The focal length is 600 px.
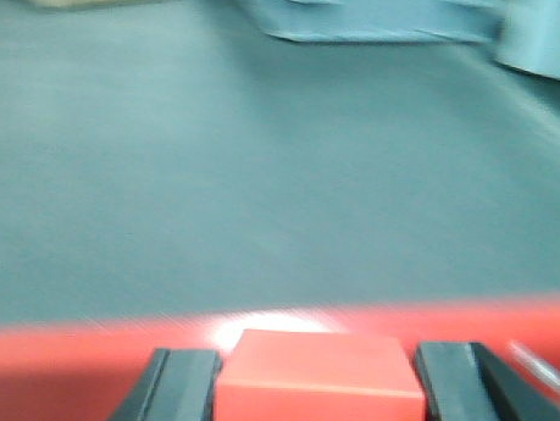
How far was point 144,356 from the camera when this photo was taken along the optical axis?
0.18 m

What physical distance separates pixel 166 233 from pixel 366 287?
18.6 cm

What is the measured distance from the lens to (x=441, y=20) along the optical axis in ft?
3.48

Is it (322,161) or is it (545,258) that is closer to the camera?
(545,258)

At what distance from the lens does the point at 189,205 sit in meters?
0.59

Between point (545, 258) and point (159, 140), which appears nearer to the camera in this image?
point (545, 258)

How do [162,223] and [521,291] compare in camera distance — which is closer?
[521,291]

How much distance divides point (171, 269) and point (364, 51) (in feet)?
2.07

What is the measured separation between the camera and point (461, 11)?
3.487 ft

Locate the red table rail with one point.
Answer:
[43,387]

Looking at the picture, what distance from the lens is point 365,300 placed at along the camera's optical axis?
491 mm

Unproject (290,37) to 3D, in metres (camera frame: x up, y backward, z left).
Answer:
(0.287, -1.006, -0.019)

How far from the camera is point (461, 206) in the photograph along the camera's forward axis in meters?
0.62

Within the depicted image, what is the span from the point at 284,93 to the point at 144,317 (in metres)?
0.46

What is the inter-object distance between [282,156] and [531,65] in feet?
1.45

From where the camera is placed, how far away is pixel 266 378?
0.09 metres

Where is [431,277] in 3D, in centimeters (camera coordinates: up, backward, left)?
(-5.9, -52.3, -13.2)

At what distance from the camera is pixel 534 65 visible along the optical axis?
2.881 ft
